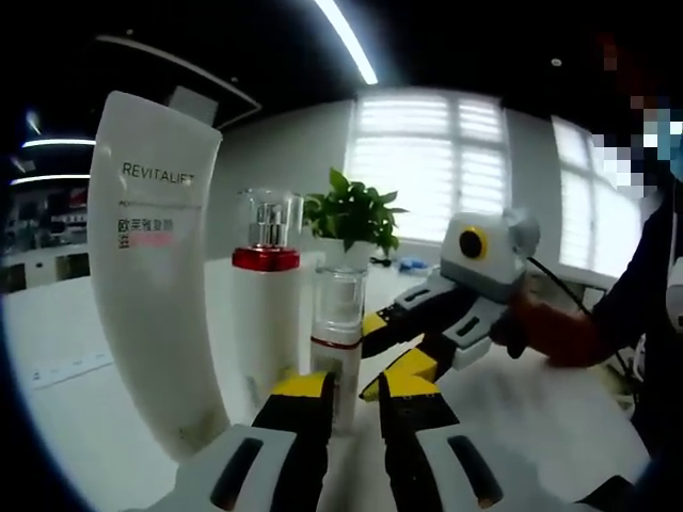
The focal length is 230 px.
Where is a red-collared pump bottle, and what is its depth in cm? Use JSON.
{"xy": [267, 272], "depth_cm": 12.3}
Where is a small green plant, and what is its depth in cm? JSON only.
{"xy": [352, 213], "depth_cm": 72.9}
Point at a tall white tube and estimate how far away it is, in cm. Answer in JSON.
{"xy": [172, 159], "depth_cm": 5.3}
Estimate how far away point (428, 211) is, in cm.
210.0
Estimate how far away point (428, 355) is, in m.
0.131
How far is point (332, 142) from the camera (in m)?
2.297
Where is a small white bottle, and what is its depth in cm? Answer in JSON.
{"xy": [339, 287], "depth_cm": 11.8}
